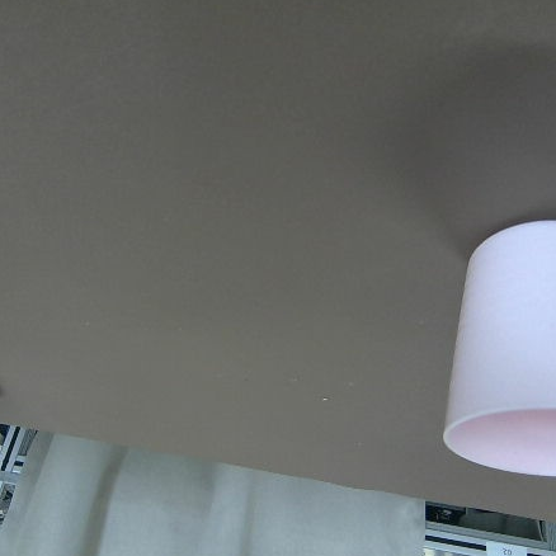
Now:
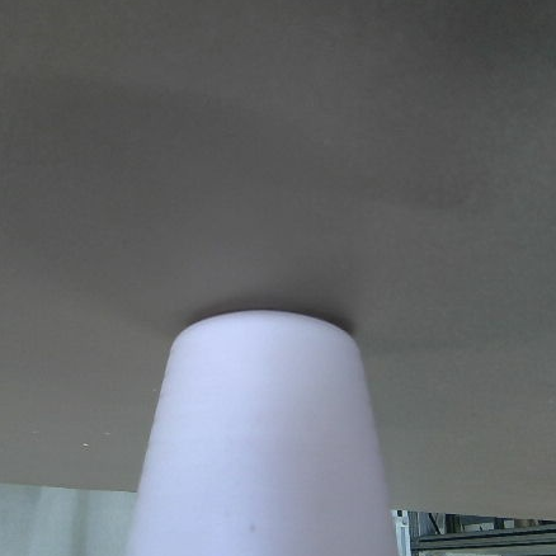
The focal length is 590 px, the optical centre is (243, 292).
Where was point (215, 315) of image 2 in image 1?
[509, 228]
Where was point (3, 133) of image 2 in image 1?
[448, 81]
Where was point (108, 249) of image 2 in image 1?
[464, 166]
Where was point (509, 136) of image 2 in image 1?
out of view
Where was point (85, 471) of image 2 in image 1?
[302, 442]
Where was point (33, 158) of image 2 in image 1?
[456, 96]
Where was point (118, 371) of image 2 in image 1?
[406, 294]
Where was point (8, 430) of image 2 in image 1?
[273, 376]
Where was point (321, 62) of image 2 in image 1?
out of view
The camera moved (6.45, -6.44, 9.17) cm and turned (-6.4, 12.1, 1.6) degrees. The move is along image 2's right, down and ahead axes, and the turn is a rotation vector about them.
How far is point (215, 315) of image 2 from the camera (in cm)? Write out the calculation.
In image 1: (509, 228)
Lens distortion: small
Corrected for the turn = (509, 228) rotated by (6.4, -12.1, -1.6) degrees = (371, 161)
Disparity in x = 371 - 215 = 156 px
Pixels from centre = 371 - 243 = 128 px
Depth = (focal length * move right - pixels from centre * move ahead) / disparity = (590 * 6.45 - 128 * 9.17) / 156 = (3805.5 - 1173.76) / 156 = 2631.74 / 156 = 16.9 cm
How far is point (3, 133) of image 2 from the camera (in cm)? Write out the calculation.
In image 1: (448, 81)
Lens distortion: small
Corrected for the turn = (448, 81) rotated by (6.4, -12.1, -1.6) degrees = (315, 12)
Disparity in x = 315 - 3 = 312 px
Pixels from centre = 315 - 243 = 72 px
Depth = (focal length * move right - pixels from centre * move ahead) / disparity = (590 * 6.45 - 72 * 9.17) / 312 = (3805.5 - 660.24) / 312 = 3145.26 / 312 = 10.1 cm
